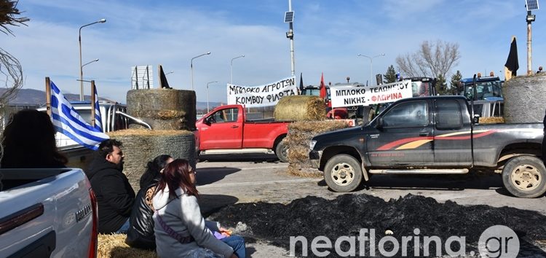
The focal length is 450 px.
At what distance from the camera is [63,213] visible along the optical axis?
204 centimetres

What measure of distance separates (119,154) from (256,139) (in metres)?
9.22

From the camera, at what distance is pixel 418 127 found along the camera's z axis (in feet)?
28.0

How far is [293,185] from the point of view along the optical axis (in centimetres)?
978

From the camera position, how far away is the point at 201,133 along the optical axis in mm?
14586

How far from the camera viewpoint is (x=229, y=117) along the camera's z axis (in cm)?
1662

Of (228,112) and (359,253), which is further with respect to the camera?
(228,112)

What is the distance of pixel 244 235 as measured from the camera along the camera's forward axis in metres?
5.91

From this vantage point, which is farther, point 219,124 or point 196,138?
point 219,124

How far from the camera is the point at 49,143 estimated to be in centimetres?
344

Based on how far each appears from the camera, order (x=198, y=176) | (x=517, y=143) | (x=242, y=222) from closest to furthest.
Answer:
(x=242, y=222) → (x=517, y=143) → (x=198, y=176)

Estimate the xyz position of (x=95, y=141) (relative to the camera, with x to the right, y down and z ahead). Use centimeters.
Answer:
(-291, 21, 731)

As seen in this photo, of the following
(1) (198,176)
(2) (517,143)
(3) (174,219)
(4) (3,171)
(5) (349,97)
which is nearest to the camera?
(4) (3,171)

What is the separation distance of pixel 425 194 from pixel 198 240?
6.14m

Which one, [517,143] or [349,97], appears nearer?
[517,143]

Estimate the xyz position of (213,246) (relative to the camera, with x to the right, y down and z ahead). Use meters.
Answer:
(-0.49, 0.97, 3.68)

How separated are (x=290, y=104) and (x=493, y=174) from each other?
5991 millimetres

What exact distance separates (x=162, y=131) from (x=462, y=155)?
561cm

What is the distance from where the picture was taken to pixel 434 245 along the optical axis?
513 centimetres

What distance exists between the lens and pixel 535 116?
941 cm

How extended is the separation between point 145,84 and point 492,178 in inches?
483

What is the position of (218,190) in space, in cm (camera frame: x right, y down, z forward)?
(-115, 128, 935)

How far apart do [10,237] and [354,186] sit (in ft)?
25.7
